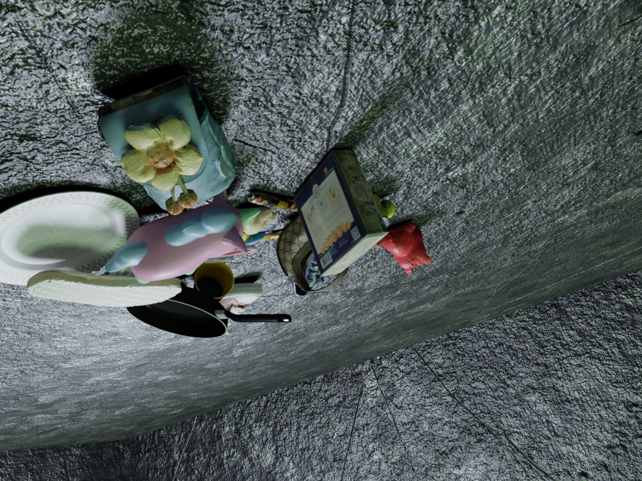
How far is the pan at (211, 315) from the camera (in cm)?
115.5
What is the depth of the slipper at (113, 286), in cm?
99.8
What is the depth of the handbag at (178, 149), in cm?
69.4
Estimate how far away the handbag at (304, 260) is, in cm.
106.2
